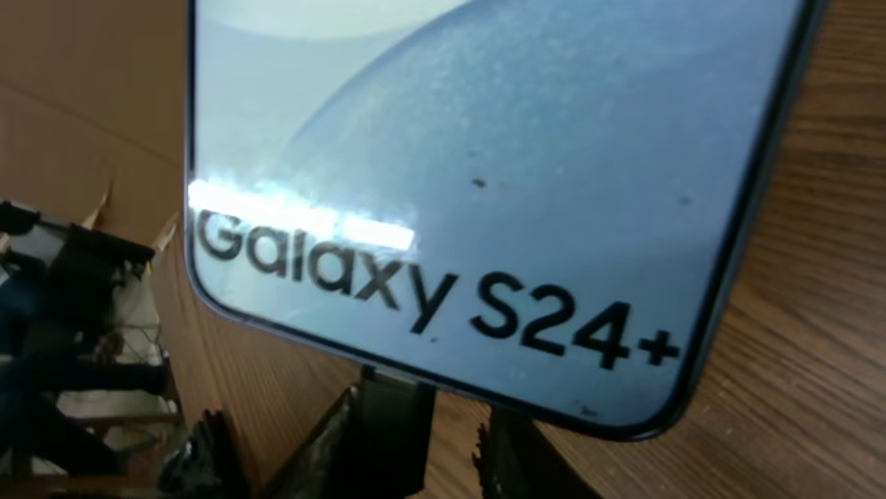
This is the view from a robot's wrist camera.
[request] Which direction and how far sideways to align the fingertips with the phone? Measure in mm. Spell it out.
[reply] right by five millimetres
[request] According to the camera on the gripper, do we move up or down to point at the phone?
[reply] up
